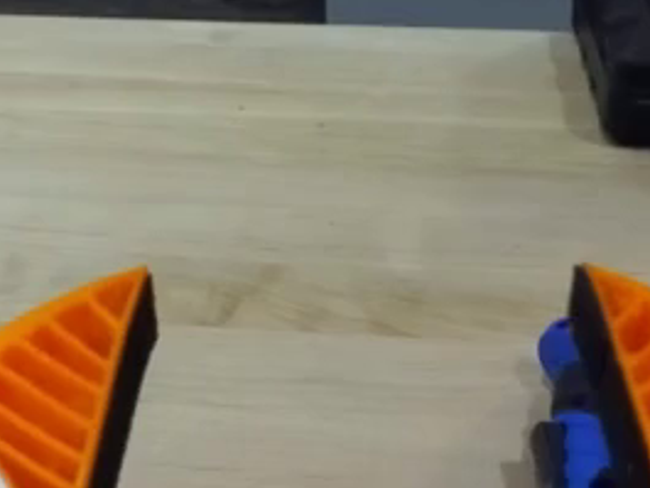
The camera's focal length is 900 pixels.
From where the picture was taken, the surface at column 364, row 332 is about 40.5 cm away.
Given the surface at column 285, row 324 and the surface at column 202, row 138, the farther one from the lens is the surface at column 202, row 138.
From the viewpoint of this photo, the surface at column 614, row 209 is 47.0 cm away.
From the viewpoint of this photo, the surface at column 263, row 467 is 34.8 cm away.
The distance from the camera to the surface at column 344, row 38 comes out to 63.5 cm.
